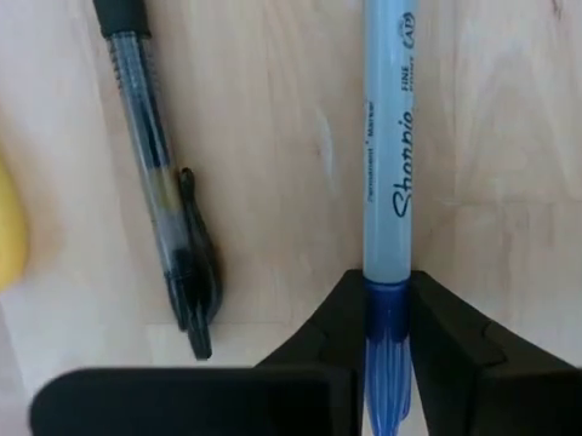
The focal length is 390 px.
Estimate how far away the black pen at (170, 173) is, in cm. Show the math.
Real size: about 1.2 cm
Edges: (142, 181), (189, 169)
Size in the image = sqrt((189 - 142)^2 + (181 - 169)^2) = 49 px
Depth = focal length * real size / size in the image = 390 * 1.2 / 49 = 9.6 cm
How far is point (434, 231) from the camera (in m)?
0.106
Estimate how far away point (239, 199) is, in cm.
10.9
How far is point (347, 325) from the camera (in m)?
0.072
